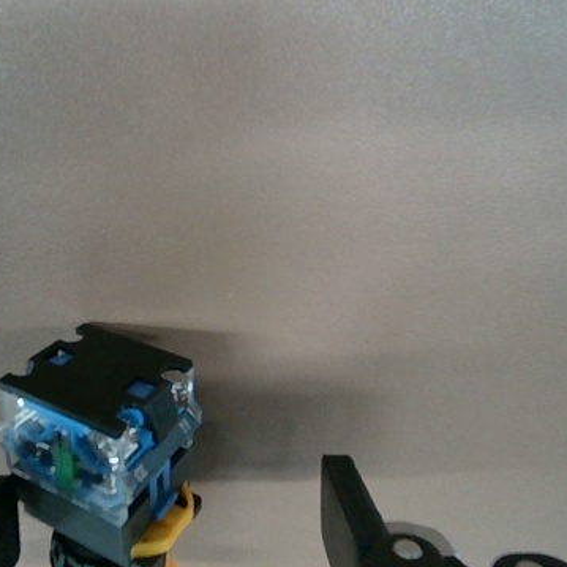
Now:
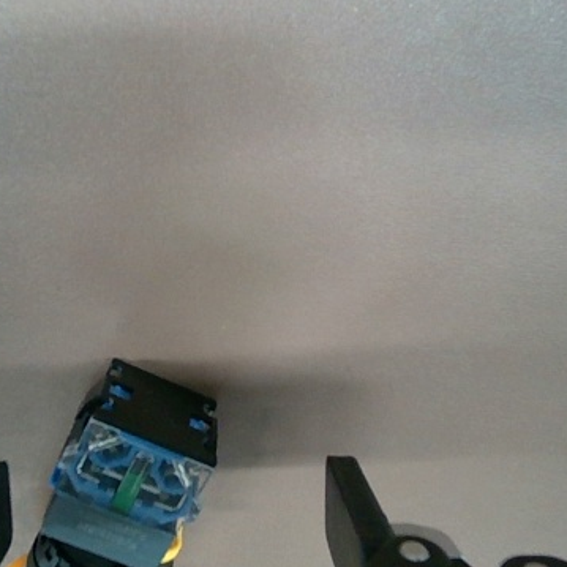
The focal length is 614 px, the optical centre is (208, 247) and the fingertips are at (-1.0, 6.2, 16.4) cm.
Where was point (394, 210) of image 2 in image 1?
[397, 202]
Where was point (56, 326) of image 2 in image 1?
[46, 294]
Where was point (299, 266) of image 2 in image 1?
[297, 259]
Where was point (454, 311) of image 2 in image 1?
[464, 309]
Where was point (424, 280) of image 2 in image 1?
[431, 274]
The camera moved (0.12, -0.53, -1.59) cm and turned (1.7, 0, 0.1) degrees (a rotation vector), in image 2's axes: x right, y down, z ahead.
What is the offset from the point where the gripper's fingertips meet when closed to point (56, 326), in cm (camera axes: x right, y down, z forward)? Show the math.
In image 1: (46, 294)
Lens distortion: small
Without the rotation = (46, 294) rotated by (-1.7, 0, -0.1) degrees = (46, 313)
Parallax in y = 313 − 326 = -13 px
Pixels from centre = 313 − 247 = 66 px
Depth = (focal length × move down − pixels from centre × move ahead) ÷ parallax = (614 × (-0.53) − 66 × (-1.59)) ÷ (-13) = (-325.42 − (-104.94)) ÷ (-13) = -220.48 ÷ (-13) = 17.0 cm
Right of the camera = (x − centre x) × depth ÷ focal length = (56 − 208) × 17.0 ÷ 614 = -4.2 cm
Down from the camera = (y − centre y) × depth ÷ focal length = (326 − 247) × 17.0 ÷ 614 = 2.2 cm
Offset = (right, down, depth) − fingertips = (-4.2, 2.2, 17.0) − (-1.0, 6.2, 16.4) = (-3.2, -4.0, 0.6) cm
Is that point where the fingertips would close? no
